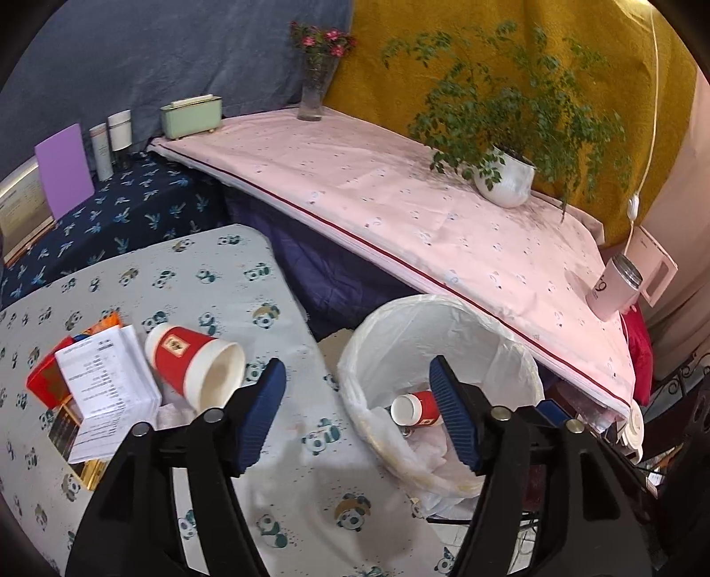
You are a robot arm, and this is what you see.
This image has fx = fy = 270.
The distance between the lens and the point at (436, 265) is 36.4 cm.
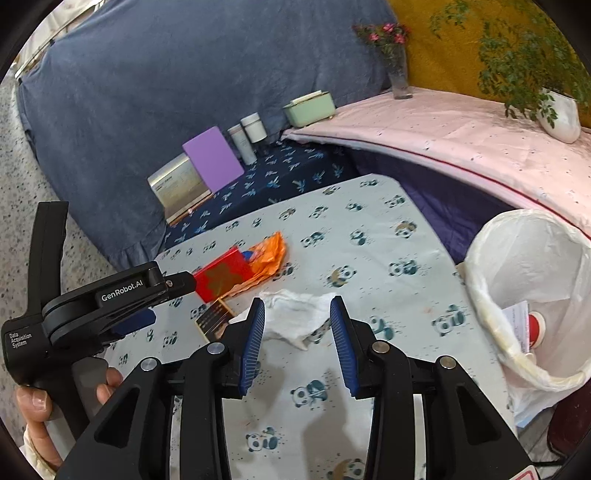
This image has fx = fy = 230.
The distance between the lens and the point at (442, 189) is 52.6 cm.
